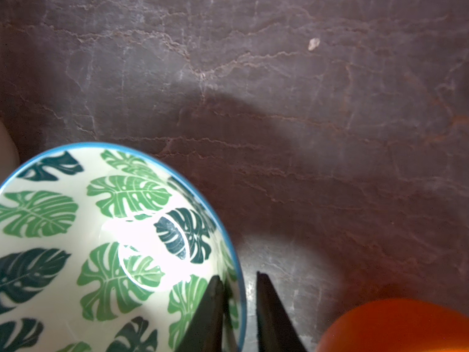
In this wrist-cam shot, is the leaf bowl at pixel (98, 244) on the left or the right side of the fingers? Left
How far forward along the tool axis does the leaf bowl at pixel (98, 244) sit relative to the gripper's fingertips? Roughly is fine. 3 centimetres
